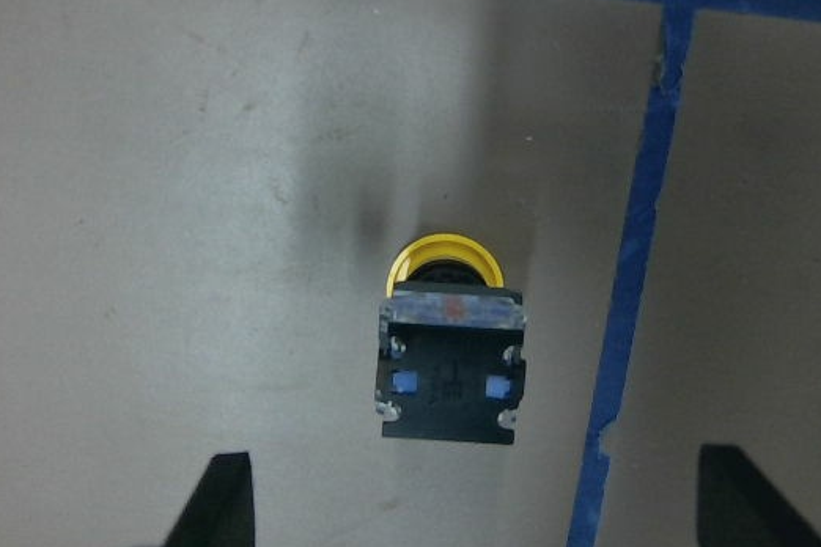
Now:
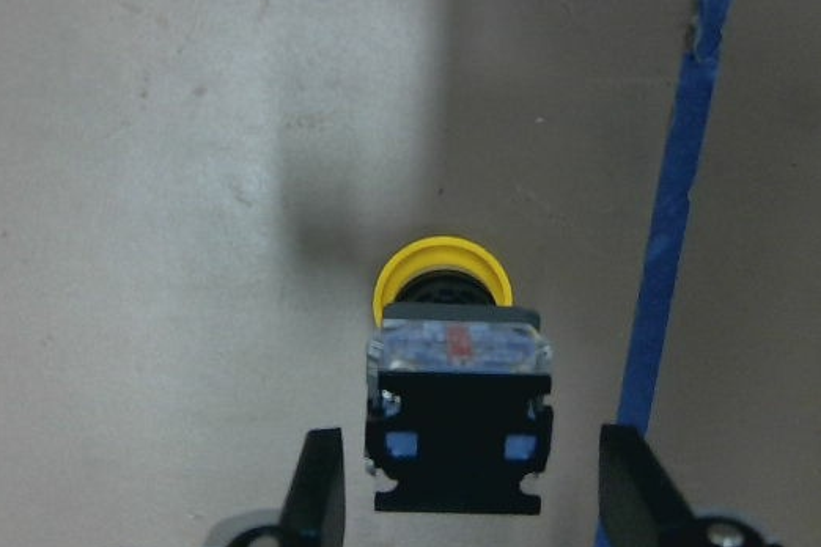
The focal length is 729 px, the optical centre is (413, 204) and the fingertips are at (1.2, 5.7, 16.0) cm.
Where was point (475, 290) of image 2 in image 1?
[471, 275]
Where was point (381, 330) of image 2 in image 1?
[392, 298]
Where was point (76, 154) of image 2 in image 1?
[144, 157]
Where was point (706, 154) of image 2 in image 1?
[670, 171]
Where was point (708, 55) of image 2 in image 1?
[671, 88]
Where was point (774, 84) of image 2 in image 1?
[727, 113]
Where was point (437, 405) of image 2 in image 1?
[434, 352]
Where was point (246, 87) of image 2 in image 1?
[287, 105]
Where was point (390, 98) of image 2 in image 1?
[405, 117]
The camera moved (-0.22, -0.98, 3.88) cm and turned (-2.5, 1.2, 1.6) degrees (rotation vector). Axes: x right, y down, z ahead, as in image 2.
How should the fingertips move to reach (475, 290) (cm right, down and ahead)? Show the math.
In image 1: (471, 275)
Lens distortion: small
Without the rotation = (471, 275) rotated by (2.5, -1.2, -1.6) degrees = (457, 242)
Disparity in y = 242 − 290 = -48 px
Pixels from centre = 242 − 204 = 38 px
Depth = (focal length × move down − pixels from centre × move ahead) ÷ disparity = (729 × (-0.98) − 38 × 3.88) ÷ (-48) = (-714.42 − 147.44) ÷ (-48) = -861.86 ÷ (-48) = 18.0 cm
Right of the camera = (x − centre x) × depth ÷ focal length = (475 − 413) × 18.0 ÷ 729 = 1.5 cm
Down from the camera = (y − centre y) × depth ÷ focal length = (290 − 204) × 18.0 ÷ 729 = 2.1 cm
Offset = (right, down, depth) − fingertips = (1.5, 2.1, 18.0) − (1.2, 5.7, 16.0) = (0.3, -3.6, 2.0) cm
Would closing now pinch that exact spot? no
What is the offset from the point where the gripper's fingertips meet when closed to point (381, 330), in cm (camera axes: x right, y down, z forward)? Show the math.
In image 1: (392, 298)
Lens distortion: small
Without the rotation = (392, 298) rotated by (2.5, -1.2, -1.6) degrees = (379, 267)
Disparity in y = 267 − 330 = -63 px
Pixels from centre = 267 − 204 = 63 px
Depth = (focal length × move down − pixels from centre × move ahead) ÷ disparity = (729 × (-0.98) − 63 × 3.88) ÷ (-63) = (-714.42 − 244.44) ÷ (-63) = -958.86 ÷ (-63) = 15.2 cm
Right of the camera = (x − centre x) × depth ÷ focal length = (381 − 413) × 15.2 ÷ 729 = -0.7 cm
Down from the camera = (y − centre y) × depth ÷ focal length = (330 − 204) × 15.2 ÷ 729 = 2.6 cm
Offset = (right, down, depth) − fingertips = (-0.7, 2.6, 15.2) − (1.2, 5.7, 16.0) = (-1.9, -3.1, -0.8) cm
Would closing now pinch that exact spot? no
